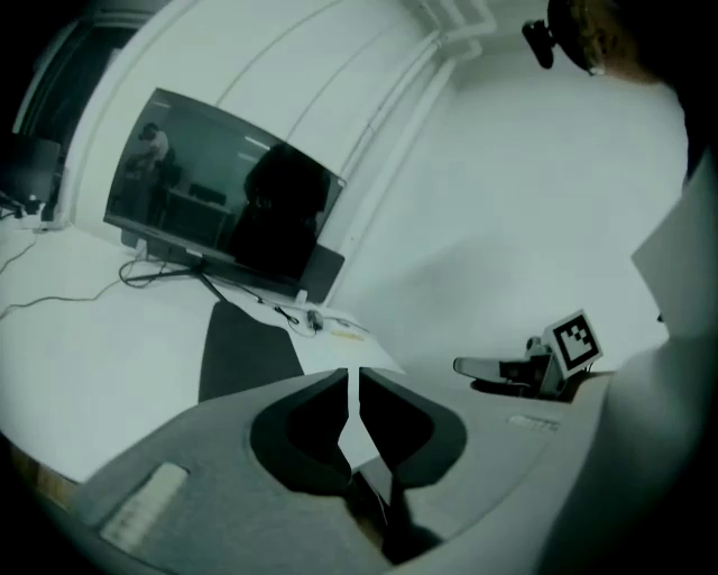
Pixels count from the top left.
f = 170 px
<question>From the camera, how far is the mat located at (241, 349)? Give it in meters. Format: JSON</question>
<answer>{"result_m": 0.304}</answer>
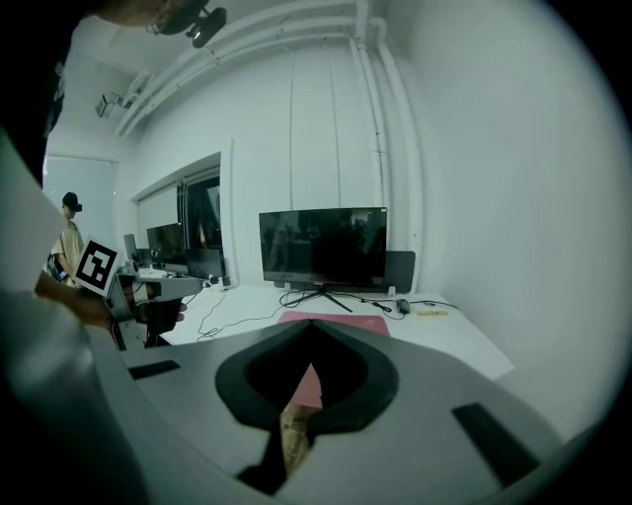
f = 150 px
<question>From the camera, how far is the mat located at (342, 317)? Give it in meters. Format: JSON</question>
<answer>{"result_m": 0.613}</answer>
